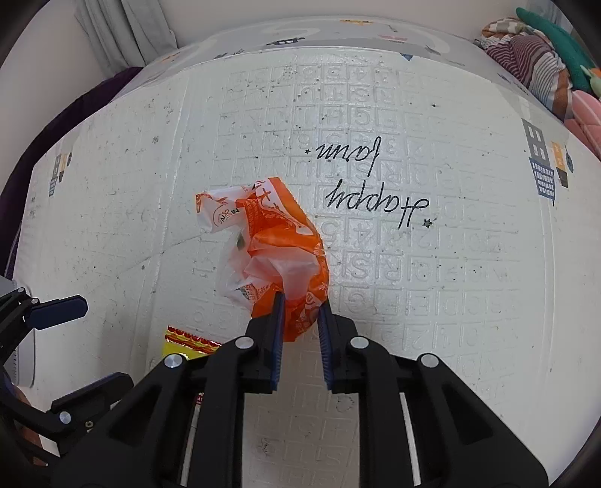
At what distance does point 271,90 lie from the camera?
0.640 ft

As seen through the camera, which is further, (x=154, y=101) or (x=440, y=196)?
(x=154, y=101)

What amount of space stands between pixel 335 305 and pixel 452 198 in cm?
12.9

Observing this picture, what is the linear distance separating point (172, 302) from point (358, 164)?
7.45 inches

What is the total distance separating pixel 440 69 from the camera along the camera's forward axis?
15.7cm

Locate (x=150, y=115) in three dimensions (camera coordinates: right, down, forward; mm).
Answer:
(-195, -164, 222)

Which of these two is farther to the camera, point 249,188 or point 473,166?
point 473,166

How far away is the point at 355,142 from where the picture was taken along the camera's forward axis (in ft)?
0.584

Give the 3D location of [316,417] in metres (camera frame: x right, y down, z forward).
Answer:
(0.011, 0.117, 0.122)

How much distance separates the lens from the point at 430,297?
5.67 inches

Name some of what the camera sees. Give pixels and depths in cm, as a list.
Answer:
- crumpled orange-and-white plastic bag (274, 255): 11.8 cm
- yellow snack packet (189, 343): 14.9 cm

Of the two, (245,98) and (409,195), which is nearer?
(409,195)

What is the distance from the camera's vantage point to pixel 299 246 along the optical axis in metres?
0.118

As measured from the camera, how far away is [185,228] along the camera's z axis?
0.619ft

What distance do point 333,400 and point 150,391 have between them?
118 millimetres

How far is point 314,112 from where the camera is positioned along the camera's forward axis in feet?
0.614

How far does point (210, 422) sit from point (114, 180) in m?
0.325

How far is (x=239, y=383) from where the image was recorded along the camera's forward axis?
0.202ft
